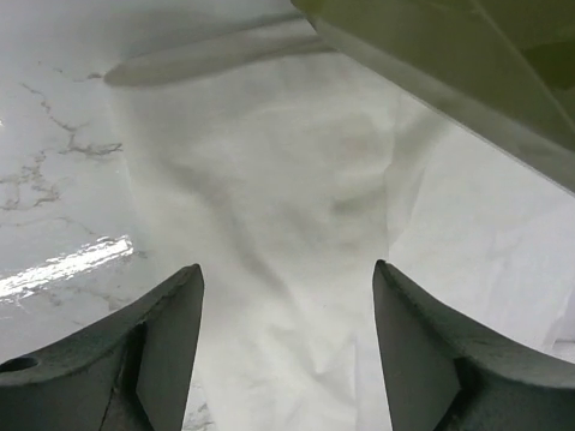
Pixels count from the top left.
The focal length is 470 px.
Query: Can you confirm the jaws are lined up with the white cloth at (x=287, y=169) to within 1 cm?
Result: No
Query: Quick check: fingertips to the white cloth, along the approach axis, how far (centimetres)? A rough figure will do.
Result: 7 cm
